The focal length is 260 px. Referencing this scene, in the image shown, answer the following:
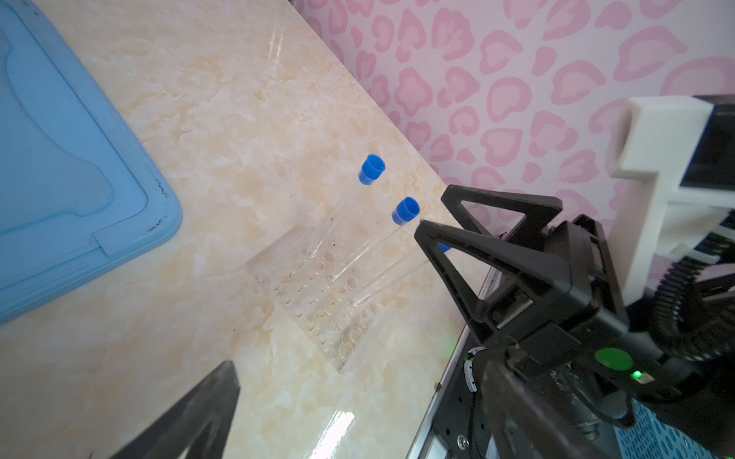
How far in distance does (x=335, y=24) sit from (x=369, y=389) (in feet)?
2.235

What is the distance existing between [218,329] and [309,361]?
9.4cm

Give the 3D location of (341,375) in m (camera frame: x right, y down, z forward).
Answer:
(-0.019, 0.148, 0.277)

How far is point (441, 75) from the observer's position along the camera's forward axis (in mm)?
509

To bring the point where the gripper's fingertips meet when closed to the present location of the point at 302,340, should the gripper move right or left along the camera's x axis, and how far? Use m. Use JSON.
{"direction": "left", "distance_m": 0.059}

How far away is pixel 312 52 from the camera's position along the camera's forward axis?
1.718ft

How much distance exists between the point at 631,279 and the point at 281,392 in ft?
0.895

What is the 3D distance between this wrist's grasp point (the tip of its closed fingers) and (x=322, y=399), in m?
0.201

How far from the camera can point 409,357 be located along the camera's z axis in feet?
1.057

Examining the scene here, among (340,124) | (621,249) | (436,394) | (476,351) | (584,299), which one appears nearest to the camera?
(584,299)

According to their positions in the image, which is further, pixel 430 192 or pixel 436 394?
pixel 430 192

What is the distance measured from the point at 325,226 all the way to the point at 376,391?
195 millimetres

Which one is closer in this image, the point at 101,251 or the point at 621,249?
the point at 621,249

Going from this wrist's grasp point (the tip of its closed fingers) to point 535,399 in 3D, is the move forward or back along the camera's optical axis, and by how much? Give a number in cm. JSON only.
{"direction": "back", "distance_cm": 2.2}

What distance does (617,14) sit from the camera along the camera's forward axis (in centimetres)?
34.9

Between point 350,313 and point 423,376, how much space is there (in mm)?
120

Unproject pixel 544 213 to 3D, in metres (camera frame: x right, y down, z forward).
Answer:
(0.133, -0.010, 0.183)

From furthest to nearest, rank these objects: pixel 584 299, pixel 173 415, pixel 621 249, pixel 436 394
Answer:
pixel 436 394
pixel 621 249
pixel 584 299
pixel 173 415

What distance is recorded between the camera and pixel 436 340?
35.3 centimetres

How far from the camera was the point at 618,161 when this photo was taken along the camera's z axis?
13.2cm

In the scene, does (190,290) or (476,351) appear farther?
(476,351)

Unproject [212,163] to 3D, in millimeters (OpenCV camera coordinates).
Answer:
(-179, -75, 316)

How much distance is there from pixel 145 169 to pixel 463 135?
52.6 centimetres

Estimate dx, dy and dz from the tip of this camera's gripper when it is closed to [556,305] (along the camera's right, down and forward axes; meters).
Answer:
(0.098, -0.016, 0.031)

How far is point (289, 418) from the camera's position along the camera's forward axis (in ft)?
0.785

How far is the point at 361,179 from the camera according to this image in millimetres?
205

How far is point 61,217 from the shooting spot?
0.216 meters
